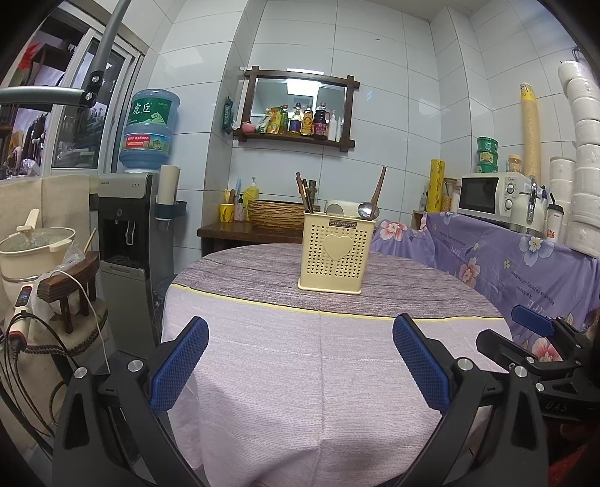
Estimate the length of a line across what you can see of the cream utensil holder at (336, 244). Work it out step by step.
Actual size ~ 13.1 cm
Edges: (302, 250), (367, 257)
Size in pixels = sqrt((367 - 302)**2 + (257 - 250)**2) = 65 px
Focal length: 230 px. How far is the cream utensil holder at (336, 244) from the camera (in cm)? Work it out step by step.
Depth = focal length * actual size / size in pixels = 230 * 13.1 / 65 = 46.4 cm
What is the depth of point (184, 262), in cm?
111.2
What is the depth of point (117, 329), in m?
0.87
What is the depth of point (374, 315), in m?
0.38
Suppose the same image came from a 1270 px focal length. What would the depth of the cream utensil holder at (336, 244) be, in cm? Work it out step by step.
Depth = focal length * actual size / size in pixels = 1270 * 13.1 / 65 = 256.0 cm
